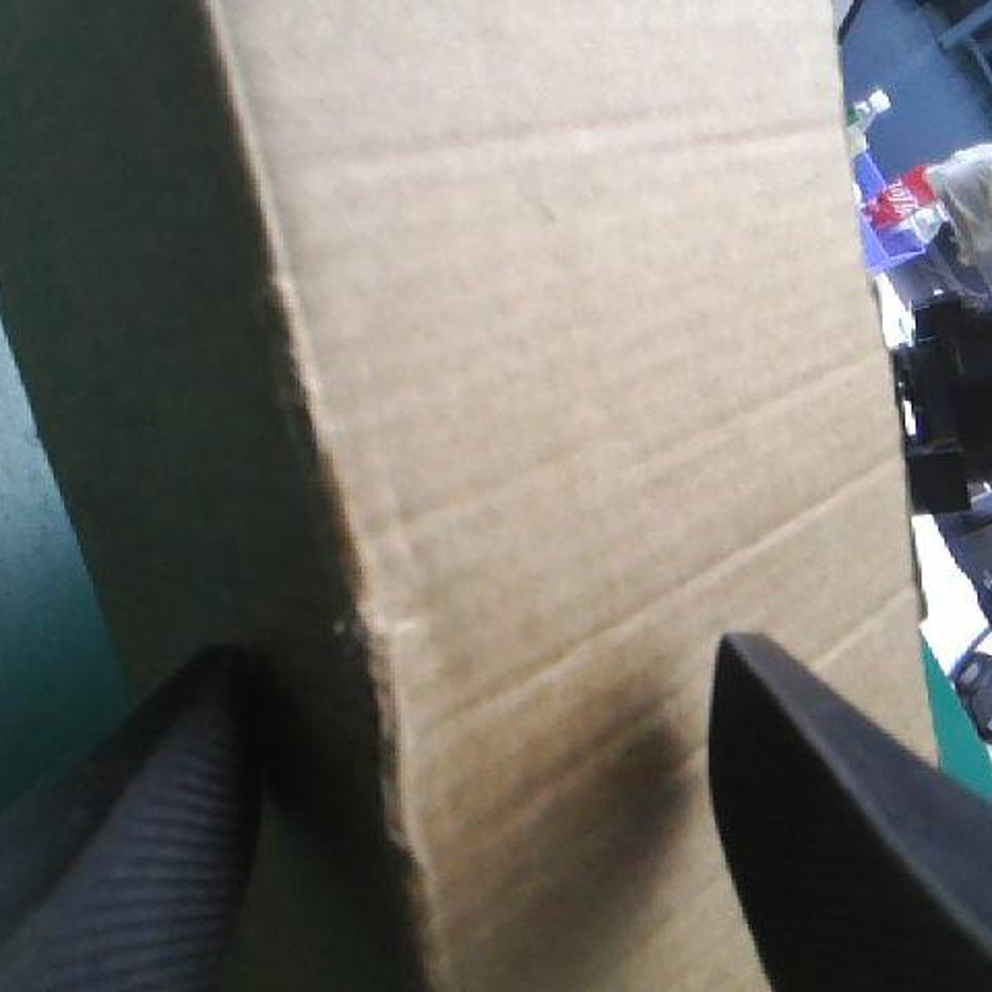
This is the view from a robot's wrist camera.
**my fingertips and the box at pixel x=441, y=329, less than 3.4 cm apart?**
No.

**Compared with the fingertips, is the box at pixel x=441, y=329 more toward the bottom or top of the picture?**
Top.

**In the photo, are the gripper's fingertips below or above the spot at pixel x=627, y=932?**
Above.

